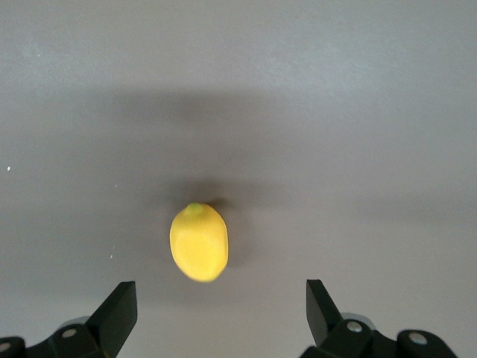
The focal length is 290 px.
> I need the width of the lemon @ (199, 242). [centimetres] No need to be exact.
About 6 centimetres
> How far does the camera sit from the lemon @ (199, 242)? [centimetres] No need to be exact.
About 30 centimetres
